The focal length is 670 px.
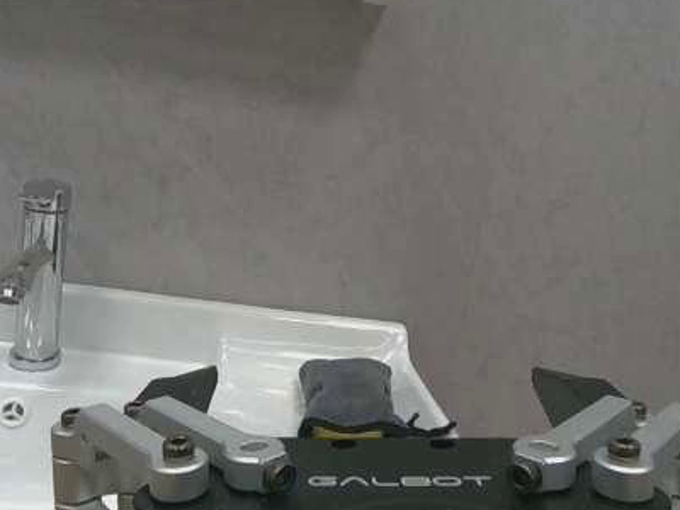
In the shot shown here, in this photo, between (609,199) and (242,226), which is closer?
(242,226)

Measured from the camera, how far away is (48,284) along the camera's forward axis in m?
0.668

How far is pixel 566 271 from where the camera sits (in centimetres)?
85.1

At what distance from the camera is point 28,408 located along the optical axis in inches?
25.53

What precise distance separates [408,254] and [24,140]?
0.453 metres

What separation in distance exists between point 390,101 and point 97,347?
1.417ft

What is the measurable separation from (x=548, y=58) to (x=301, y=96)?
0.301 m

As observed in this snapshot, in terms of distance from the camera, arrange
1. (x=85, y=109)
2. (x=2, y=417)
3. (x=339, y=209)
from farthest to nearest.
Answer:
(x=339, y=209) → (x=85, y=109) → (x=2, y=417)

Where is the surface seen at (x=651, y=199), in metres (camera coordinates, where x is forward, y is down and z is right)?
(0.848, -0.071, 0.401)

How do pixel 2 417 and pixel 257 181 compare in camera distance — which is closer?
pixel 2 417

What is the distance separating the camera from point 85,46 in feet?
2.302

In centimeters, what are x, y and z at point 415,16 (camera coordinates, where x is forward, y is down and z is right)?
(75.0, -27.4, 8.7)

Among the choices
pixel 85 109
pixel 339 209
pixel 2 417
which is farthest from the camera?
pixel 339 209

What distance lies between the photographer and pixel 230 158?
2.468 feet

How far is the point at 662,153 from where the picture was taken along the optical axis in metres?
0.836

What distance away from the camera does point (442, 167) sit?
795mm

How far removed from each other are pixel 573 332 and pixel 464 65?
14.74 inches

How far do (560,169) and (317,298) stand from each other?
0.340 meters

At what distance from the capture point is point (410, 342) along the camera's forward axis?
839 millimetres

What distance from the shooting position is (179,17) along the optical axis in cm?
71.0

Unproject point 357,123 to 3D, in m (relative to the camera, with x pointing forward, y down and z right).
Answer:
(0.767, -0.153, 0.021)

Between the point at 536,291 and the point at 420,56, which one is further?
the point at 536,291

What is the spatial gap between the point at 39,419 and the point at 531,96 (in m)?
0.644
